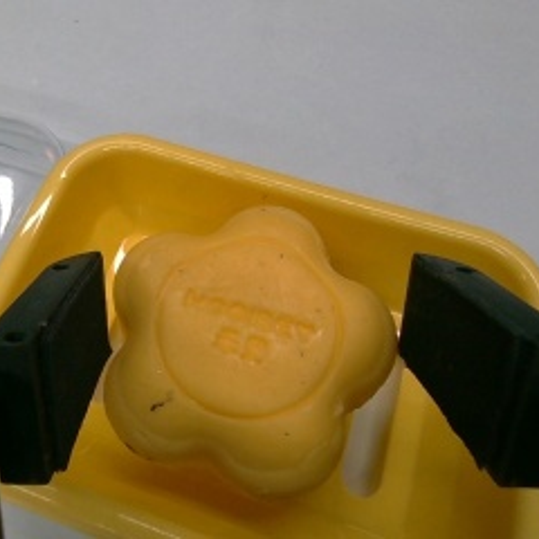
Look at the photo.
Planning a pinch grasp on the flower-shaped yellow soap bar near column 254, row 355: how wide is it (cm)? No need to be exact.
Roughly 6 cm.
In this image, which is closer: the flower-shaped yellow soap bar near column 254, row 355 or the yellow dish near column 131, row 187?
The flower-shaped yellow soap bar.
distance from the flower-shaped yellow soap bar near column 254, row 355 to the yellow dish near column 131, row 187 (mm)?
Roughly 67 mm.
